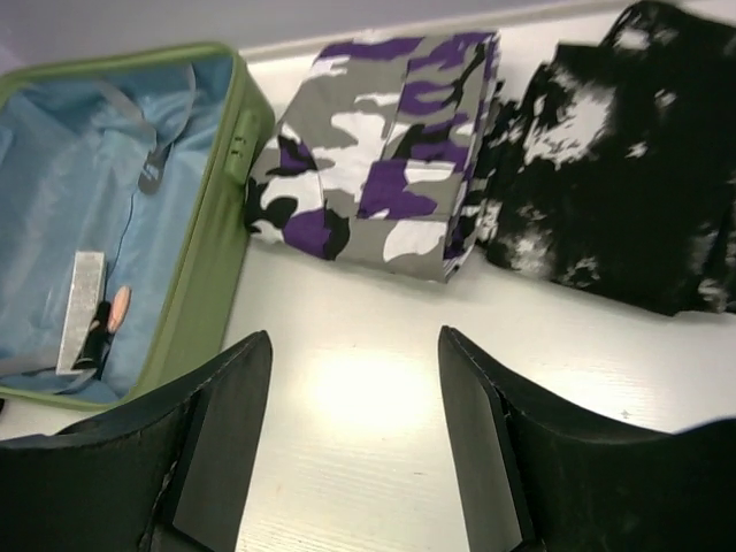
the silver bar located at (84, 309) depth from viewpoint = 550 mm
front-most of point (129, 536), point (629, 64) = point (129, 536)
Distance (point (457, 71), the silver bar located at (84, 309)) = 516 mm
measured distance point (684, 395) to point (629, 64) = 308 mm
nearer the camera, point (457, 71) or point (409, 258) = point (409, 258)
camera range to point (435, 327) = 455 mm
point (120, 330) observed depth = 536 mm
